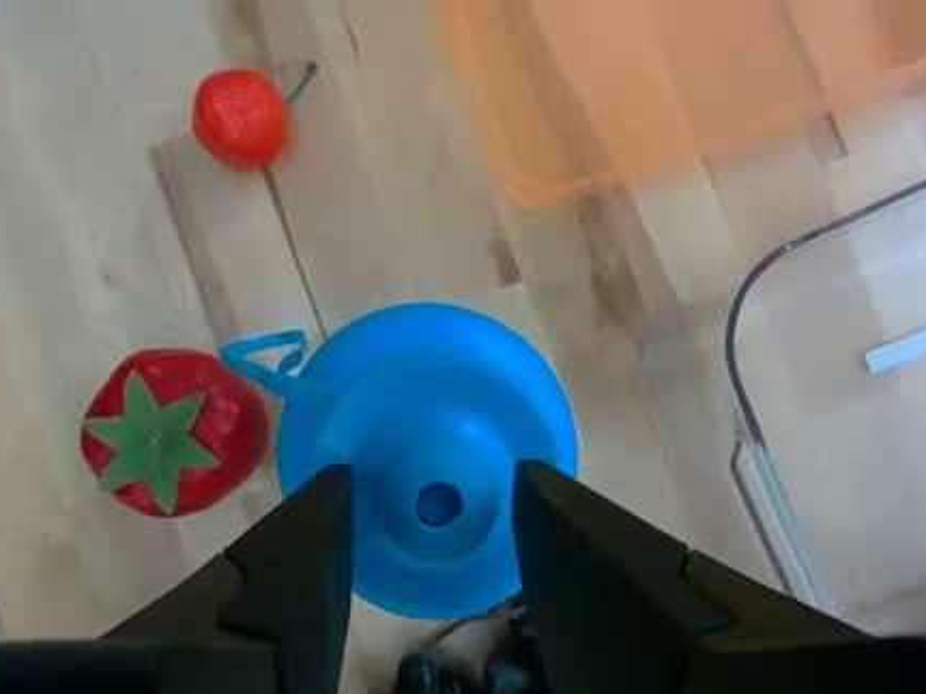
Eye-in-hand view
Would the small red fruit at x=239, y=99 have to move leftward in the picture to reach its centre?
no
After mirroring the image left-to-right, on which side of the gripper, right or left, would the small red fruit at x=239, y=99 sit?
right
